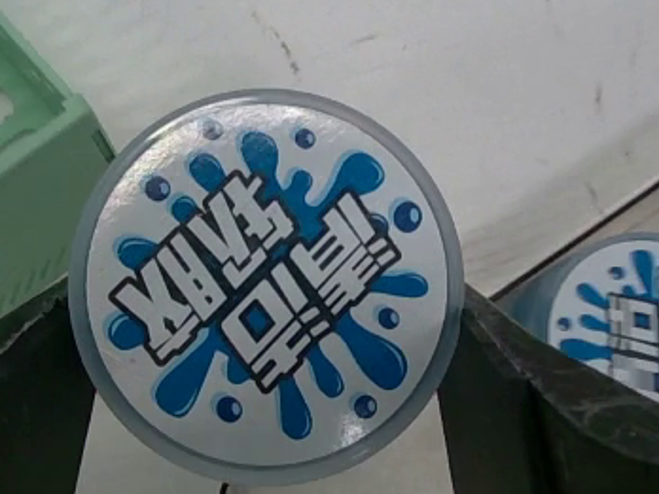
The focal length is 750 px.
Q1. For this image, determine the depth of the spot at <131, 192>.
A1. 11.5 centimetres

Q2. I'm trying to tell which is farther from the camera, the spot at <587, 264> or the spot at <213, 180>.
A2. the spot at <587, 264>

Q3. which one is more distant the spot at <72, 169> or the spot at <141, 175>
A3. the spot at <72, 169>

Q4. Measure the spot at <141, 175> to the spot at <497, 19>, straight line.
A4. 23.0 centimetres

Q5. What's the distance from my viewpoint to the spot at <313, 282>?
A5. 11.8 centimetres

